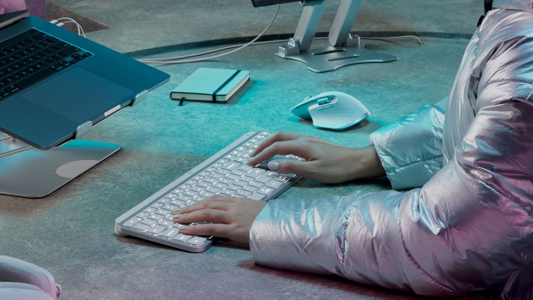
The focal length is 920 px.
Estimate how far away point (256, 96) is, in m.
1.584
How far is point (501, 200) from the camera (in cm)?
99.8
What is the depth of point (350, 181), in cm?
129.2
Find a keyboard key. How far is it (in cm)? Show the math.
Location: (34, 78)
Edges: (15, 86), (53, 70)
Span in pixels = sqrt((53 - 15)^2 + (86 - 70)^2) = 41 px
Real span: about 5.9 cm
Distance from the camera = focal length * real span / span in pixels = 920 * 5.9 / 41 = 132.4 cm
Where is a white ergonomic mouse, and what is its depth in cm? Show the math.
Location: (331, 110)
Edges: (290, 109), (368, 112)
Span in pixels = sqrt((368 - 290)^2 + (112 - 109)^2) = 78 px
Real span: about 12.6 cm
Distance from the camera = focal length * real span / span in pixels = 920 * 12.6 / 78 = 148.6 cm
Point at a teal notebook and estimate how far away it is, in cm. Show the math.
Location: (210, 85)
Edges: (170, 93), (248, 77)
Span in pixels = sqrt((248 - 170)^2 + (93 - 77)^2) = 80 px
Real span: about 14.0 cm
Distance from the camera = focal length * real span / span in pixels = 920 * 14.0 / 80 = 161.0 cm
